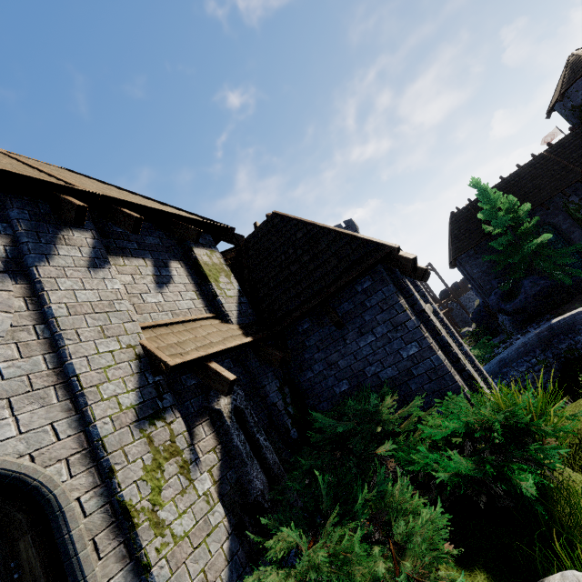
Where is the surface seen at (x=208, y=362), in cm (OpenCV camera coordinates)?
(-124, 108, 440)

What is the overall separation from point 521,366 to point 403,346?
11.7 m

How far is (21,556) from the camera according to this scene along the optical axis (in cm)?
249

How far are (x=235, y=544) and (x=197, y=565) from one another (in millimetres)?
526

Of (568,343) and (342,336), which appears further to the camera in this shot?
(568,343)

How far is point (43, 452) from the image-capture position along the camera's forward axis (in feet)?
8.95

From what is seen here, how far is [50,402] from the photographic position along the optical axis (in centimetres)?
299

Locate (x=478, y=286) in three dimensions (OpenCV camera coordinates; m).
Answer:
(14.93, -0.33, 23.14)

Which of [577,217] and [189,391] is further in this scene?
[577,217]

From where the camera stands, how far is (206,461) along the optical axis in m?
4.00

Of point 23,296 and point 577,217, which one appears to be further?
point 577,217

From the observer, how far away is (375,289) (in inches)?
223

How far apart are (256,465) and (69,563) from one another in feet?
7.94

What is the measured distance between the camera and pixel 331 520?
2.89 m

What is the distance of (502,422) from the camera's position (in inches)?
139

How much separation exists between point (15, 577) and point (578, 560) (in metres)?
4.91

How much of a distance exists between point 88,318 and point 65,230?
1.48 metres

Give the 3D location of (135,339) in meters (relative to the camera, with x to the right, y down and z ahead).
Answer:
(-2.14, 0.67, 4.02)

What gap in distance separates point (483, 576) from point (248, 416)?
11.0 ft

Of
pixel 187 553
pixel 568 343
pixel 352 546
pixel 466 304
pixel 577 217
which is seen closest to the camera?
pixel 352 546

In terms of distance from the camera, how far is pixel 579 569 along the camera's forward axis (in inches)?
97.8

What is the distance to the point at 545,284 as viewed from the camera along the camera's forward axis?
17.9 metres

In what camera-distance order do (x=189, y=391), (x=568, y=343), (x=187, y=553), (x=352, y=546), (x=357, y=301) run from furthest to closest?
(x=568, y=343) → (x=357, y=301) → (x=189, y=391) → (x=187, y=553) → (x=352, y=546)
